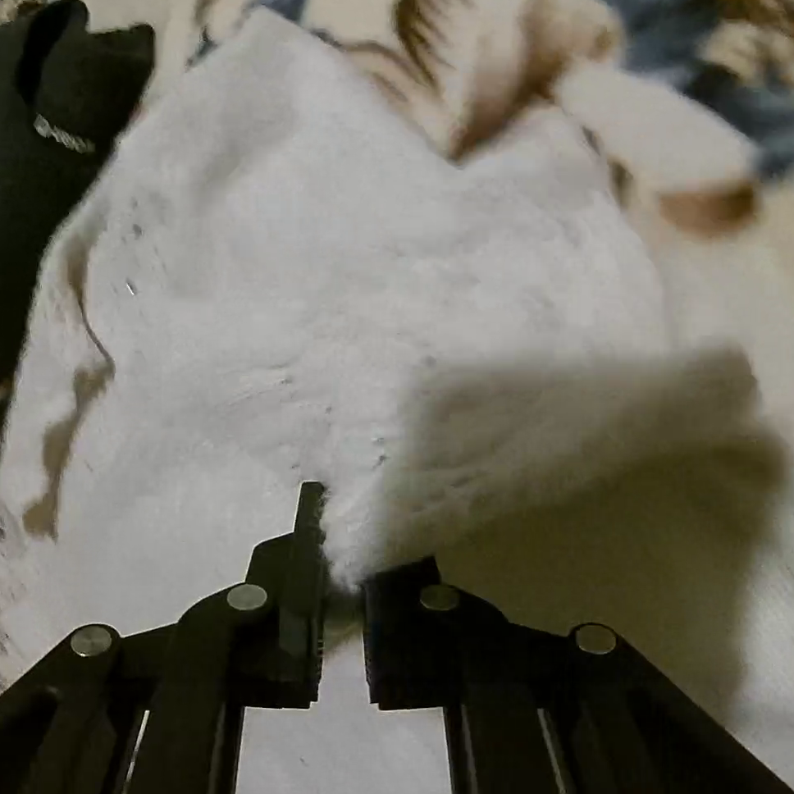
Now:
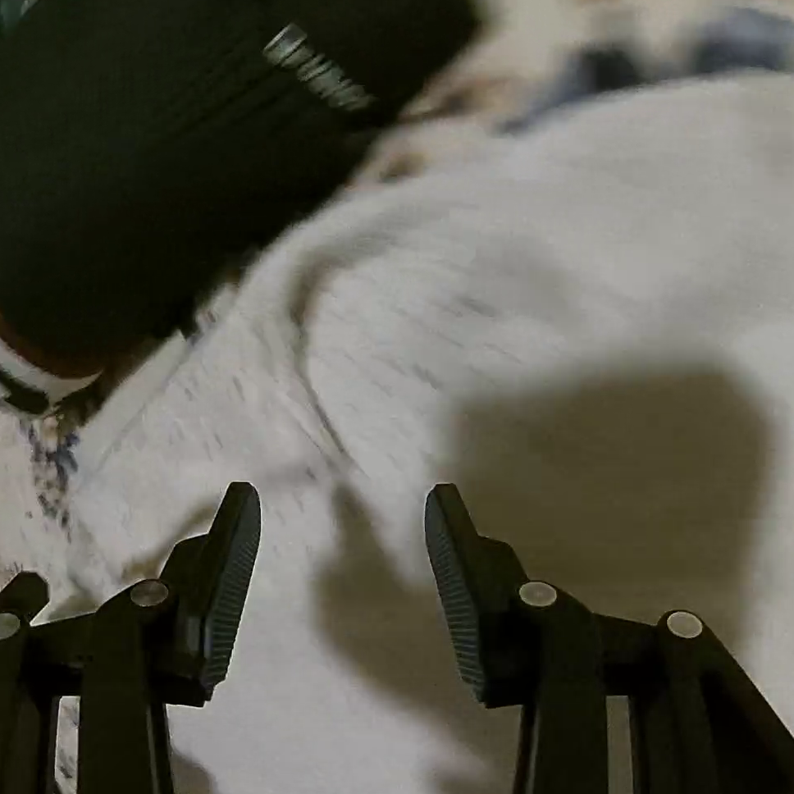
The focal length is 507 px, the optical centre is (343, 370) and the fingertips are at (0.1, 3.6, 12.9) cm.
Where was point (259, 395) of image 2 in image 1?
[56, 338]
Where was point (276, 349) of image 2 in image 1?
[62, 305]
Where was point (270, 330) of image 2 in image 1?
[57, 295]
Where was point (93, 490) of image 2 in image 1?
[5, 473]
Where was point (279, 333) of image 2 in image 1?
[62, 294]
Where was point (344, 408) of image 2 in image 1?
[106, 331]
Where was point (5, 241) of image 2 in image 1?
out of view
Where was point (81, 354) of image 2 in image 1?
out of view
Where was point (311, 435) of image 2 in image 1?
[89, 354]
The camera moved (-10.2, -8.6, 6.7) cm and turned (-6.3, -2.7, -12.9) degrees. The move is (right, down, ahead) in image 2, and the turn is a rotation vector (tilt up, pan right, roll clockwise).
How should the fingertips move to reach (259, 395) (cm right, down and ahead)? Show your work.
Same point in image 1: (56, 338)
Lens distortion: too large to triangulate
Estimated depth ≈ 17.8 cm
Right of the camera = (x − centre x) × depth ÷ focal length = (259 − 343) × 17.8 ÷ 507 = -2.9 cm
Down from the camera = (y − centre y) × depth ÷ focal length = (395 − 370) × 17.8 ÷ 507 = 0.9 cm
Offset = (right, down, depth) − fingertips = (-2.9, 0.9, 17.8) − (0.1, 3.6, 12.9) = (-3.0, -2.7, 4.9) cm
Between the fingers? no
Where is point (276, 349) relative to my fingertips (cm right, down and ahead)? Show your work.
Same point in image 1: (62, 305)
Lens distortion: too large to triangulate
Estimated depth ≈ 17.6 cm
Right of the camera = (x − centre x) × depth ÷ focal length = (276 − 343) × 17.6 ÷ 507 = -2.3 cm
Down from the camera = (y − centre y) × depth ÷ focal length = (349 − 370) × 17.6 ÷ 507 = -0.7 cm
Offset = (right, down, depth) − fingertips = (-2.3, -0.7, 17.6) − (0.1, 3.6, 12.9) = (-2.4, -4.3, 4.7) cm
Between the fingers? no
